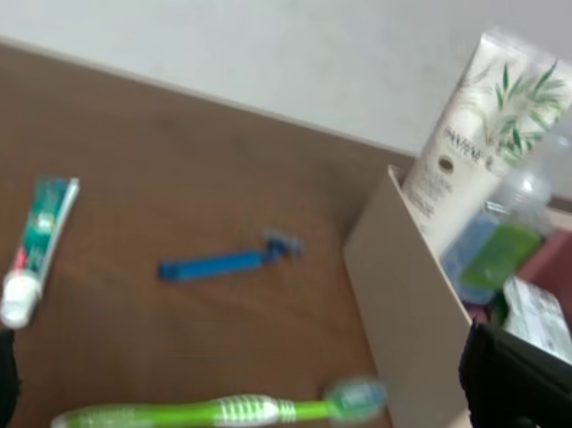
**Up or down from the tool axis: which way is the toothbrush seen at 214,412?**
Move the gripper down.

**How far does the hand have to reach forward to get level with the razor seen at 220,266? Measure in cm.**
It's 21.8 cm.

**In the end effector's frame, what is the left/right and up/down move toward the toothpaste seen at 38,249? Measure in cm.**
It's 12.1 cm left and 9.3 cm down.

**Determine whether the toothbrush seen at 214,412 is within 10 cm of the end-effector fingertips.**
No

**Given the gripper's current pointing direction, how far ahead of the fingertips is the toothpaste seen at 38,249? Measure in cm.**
Around 17.5 cm to go.

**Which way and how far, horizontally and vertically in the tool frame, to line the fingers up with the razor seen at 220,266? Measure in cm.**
You'd move 0.7 cm left and 13.7 cm down.

